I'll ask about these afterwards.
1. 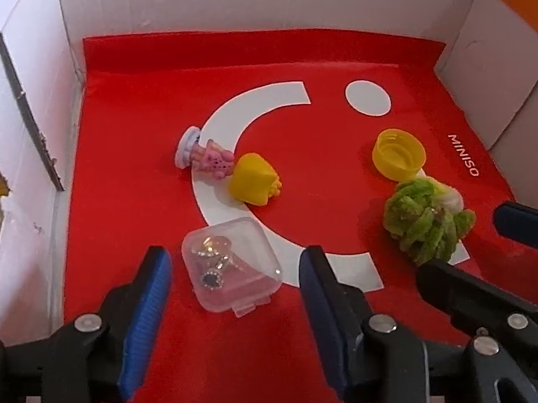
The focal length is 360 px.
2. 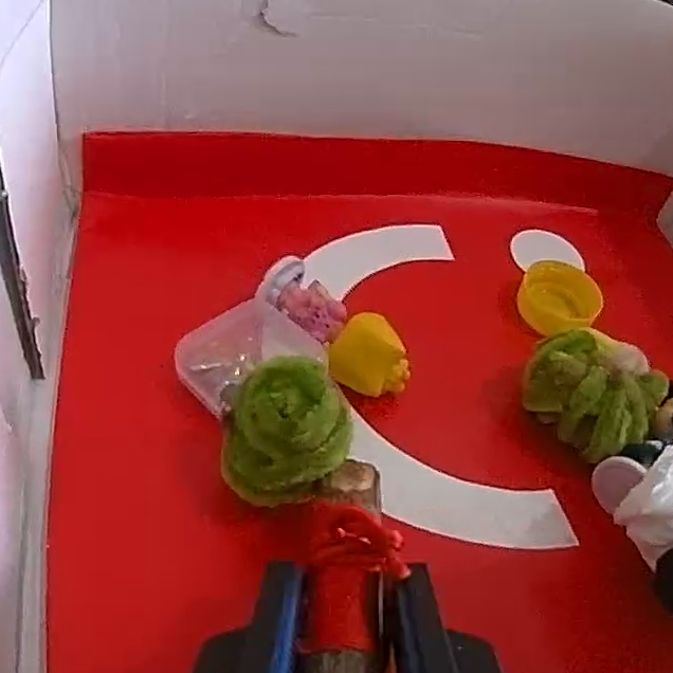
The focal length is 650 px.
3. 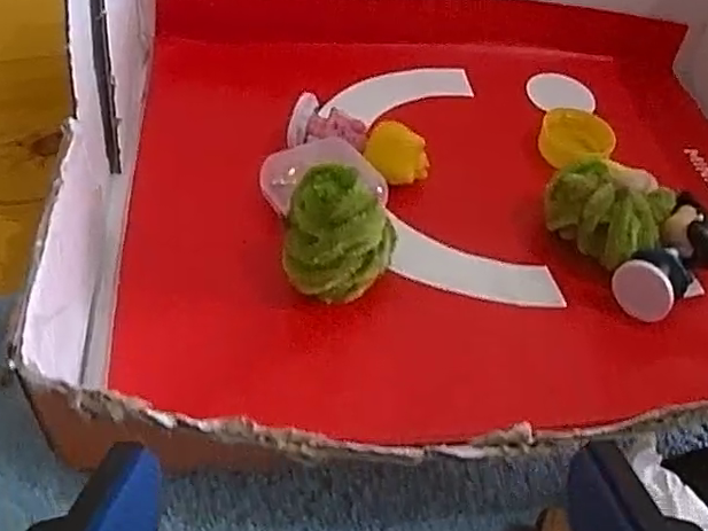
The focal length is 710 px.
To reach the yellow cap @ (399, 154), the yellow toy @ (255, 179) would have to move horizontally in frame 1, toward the right.
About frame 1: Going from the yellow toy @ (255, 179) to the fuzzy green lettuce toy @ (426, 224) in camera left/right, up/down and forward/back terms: 73 mm right, 19 mm down and 21 mm back.
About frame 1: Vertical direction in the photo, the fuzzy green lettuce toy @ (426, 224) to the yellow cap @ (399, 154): up.
